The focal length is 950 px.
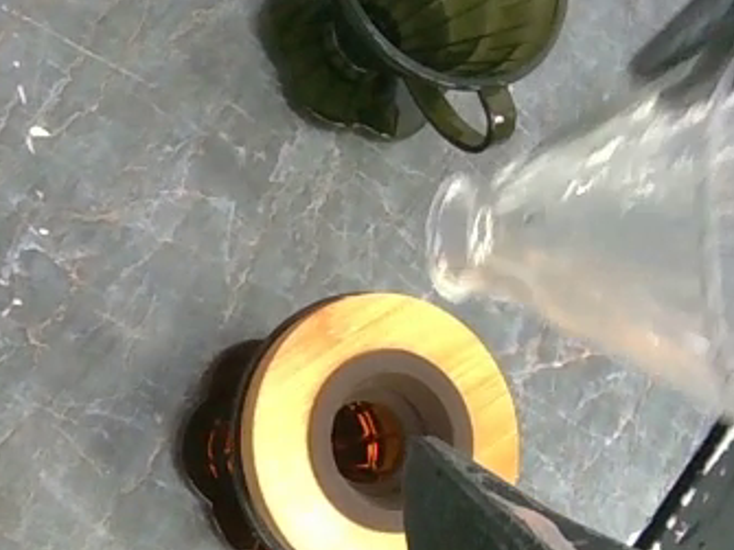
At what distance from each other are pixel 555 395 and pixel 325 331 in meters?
0.193

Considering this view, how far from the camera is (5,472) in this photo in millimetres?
348

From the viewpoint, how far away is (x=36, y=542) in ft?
1.144

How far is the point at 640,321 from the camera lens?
21.3 centimetres

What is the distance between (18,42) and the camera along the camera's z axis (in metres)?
0.384

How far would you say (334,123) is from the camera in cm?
44.7

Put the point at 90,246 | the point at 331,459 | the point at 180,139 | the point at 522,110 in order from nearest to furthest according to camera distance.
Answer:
the point at 331,459 < the point at 90,246 < the point at 180,139 < the point at 522,110

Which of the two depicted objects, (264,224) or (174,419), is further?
(264,224)

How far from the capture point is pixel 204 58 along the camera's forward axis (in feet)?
1.388

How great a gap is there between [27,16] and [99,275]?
11.4cm

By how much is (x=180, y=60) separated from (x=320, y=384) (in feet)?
0.589

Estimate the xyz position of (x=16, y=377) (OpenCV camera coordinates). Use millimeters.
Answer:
(-138, 40, 357)

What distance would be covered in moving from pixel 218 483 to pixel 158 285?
3.38 inches

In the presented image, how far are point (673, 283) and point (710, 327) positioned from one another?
0.43 inches

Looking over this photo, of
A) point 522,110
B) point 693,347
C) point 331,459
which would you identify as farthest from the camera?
point 522,110

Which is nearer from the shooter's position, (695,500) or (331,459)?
(331,459)

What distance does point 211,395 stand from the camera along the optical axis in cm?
39.4

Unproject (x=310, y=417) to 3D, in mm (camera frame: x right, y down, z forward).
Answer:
(-19, 46, 309)

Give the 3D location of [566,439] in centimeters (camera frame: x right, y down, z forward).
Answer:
(9.2, 7.9, 47.4)

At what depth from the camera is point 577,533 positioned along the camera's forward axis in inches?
4.22

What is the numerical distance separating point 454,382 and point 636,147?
0.455 feet

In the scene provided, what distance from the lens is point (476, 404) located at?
0.340 metres

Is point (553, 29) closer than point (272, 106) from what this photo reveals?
Yes
